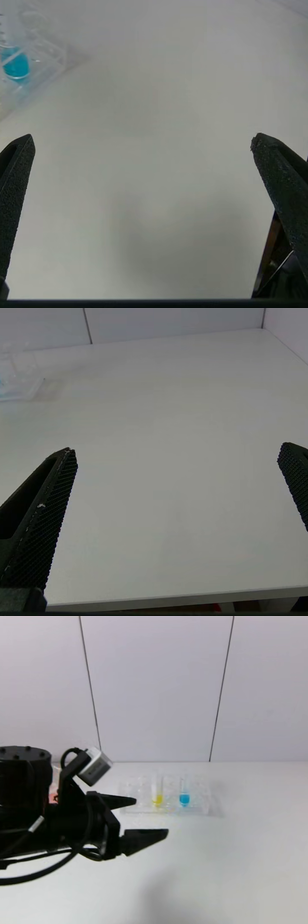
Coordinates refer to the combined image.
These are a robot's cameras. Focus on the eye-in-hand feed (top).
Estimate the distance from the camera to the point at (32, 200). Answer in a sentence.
As far as I can tell, the point at (32, 200) is 26.5 cm from the camera.

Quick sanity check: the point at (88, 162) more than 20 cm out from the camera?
Yes.

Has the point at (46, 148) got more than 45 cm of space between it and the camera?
No.

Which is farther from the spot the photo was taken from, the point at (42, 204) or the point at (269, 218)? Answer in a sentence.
Between the point at (42, 204) and the point at (269, 218), the more distant from the lens is the point at (269, 218).

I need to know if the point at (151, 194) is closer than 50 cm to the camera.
Yes.

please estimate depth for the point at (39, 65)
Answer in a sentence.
Along the camera's viewing axis, the point at (39, 65) is 35.3 cm out.

